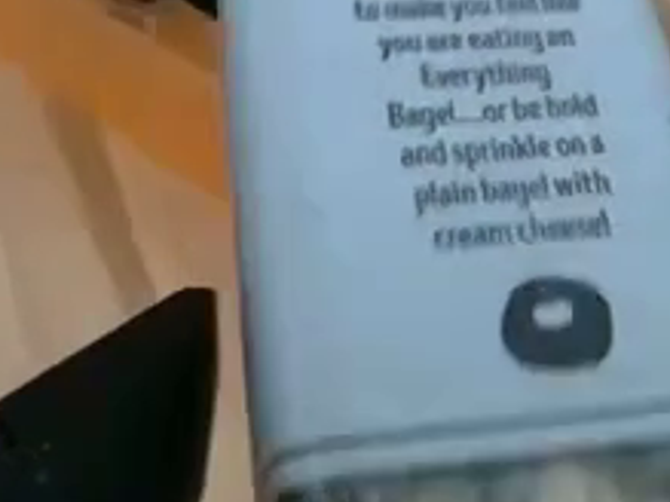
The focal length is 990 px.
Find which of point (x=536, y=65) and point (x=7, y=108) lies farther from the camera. Point (x=7, y=108) is deeper.
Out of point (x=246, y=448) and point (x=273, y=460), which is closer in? That would be point (x=273, y=460).
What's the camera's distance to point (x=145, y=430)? Looks like 0.079m.
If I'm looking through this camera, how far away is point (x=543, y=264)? Close to 0.077m.
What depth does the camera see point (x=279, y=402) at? Around 0.074m.
